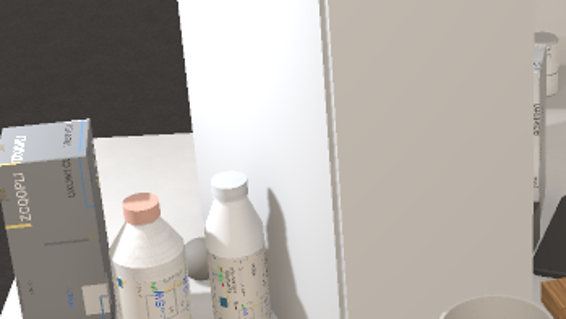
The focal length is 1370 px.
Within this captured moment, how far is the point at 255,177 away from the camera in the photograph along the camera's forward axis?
3.871ft

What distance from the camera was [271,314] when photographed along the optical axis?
1226 millimetres

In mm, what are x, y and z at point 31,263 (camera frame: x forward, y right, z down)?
(1162, -210, 86)

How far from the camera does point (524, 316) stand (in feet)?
3.396

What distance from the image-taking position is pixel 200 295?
4.141 ft

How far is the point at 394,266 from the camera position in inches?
41.50

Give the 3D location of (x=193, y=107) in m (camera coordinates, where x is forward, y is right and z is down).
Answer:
(1.312, -0.085, -0.050)

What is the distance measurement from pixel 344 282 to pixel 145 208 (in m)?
0.183

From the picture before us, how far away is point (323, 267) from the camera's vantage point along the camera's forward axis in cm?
107.1

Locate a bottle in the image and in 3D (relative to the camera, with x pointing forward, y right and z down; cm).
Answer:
(237, 264), at (114.9, -3.8, 8.7)

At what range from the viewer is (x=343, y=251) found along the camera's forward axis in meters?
1.030

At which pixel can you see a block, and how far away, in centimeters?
(561, 300), 117.6 centimeters

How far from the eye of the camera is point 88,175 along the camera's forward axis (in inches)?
44.45
